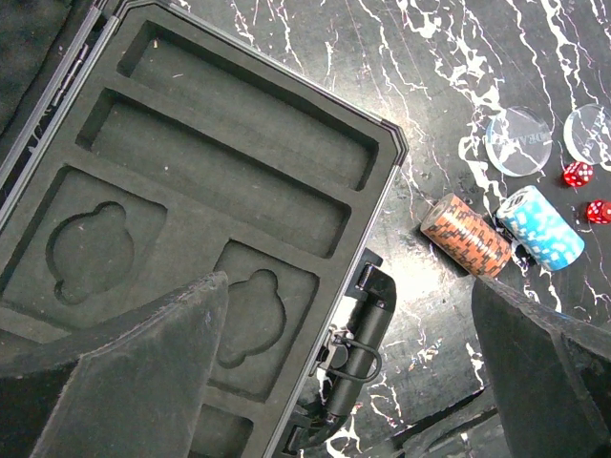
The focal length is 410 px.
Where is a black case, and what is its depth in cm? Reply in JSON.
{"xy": [194, 167], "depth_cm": 28.2}
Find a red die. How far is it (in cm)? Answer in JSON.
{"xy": [577, 176], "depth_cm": 37.7}
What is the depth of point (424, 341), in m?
0.355
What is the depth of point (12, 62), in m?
0.239
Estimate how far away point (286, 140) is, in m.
0.298
